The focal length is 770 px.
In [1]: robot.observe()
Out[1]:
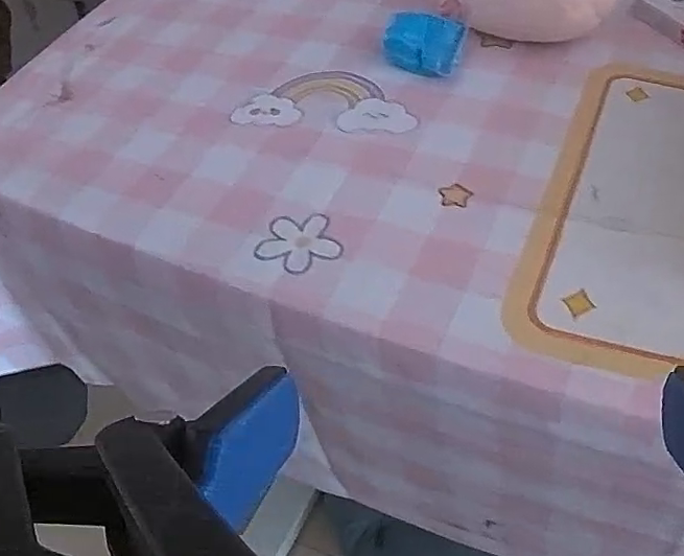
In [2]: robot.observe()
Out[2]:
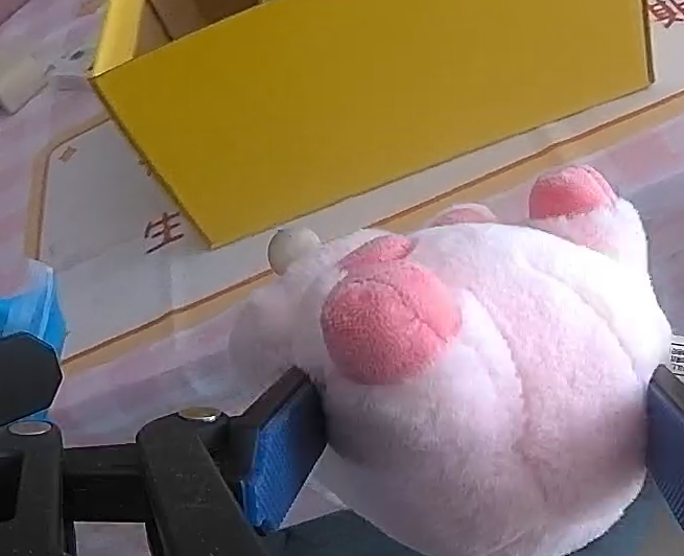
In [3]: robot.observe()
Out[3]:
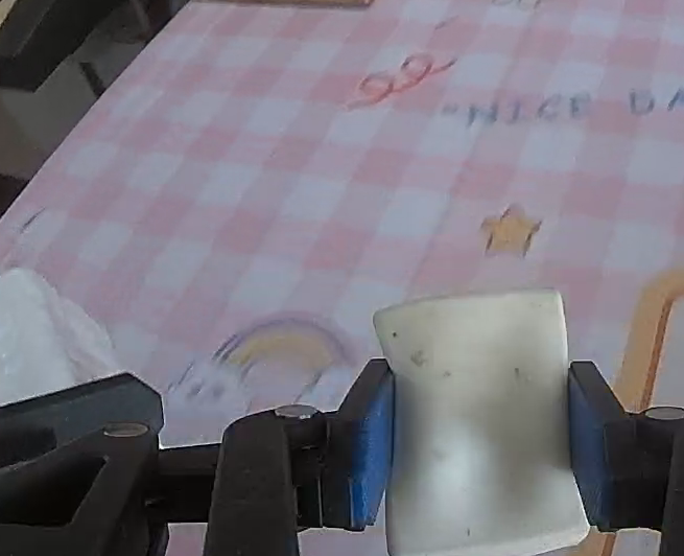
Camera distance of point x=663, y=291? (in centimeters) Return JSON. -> {"estimate_cm": 30.4}
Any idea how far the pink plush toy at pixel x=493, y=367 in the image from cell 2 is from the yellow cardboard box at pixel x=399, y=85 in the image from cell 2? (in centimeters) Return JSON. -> {"estimate_cm": 25.0}
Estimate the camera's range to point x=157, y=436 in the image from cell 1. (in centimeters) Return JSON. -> {"estimate_cm": 10.4}
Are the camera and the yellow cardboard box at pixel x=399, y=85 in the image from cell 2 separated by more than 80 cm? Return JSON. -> {"estimate": false}
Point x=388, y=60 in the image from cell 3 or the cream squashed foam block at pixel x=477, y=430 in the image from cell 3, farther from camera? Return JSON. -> {"estimate": "point x=388, y=60 in the image from cell 3"}
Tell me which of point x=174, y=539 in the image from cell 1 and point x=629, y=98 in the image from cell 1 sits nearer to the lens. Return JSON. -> {"estimate": "point x=174, y=539 in the image from cell 1"}
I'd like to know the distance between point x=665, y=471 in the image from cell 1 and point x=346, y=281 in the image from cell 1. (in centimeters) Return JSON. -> {"estimate_cm": 16.1}
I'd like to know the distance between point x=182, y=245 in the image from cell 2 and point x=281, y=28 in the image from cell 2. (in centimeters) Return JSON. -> {"estimate_cm": 14.9}
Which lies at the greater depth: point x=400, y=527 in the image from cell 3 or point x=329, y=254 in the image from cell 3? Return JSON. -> {"estimate": "point x=329, y=254 in the image from cell 3"}
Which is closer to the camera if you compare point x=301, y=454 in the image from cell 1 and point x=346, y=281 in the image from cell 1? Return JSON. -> {"estimate": "point x=346, y=281 in the image from cell 1"}
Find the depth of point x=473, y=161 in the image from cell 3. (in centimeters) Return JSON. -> {"estimate_cm": 37.6}
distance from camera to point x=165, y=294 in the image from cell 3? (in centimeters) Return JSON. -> {"estimate_cm": 37.9}
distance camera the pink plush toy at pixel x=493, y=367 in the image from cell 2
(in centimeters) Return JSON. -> {"estimate_cm": 11.2}
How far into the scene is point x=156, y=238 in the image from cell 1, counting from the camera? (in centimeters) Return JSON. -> {"estimate_cm": 38.0}
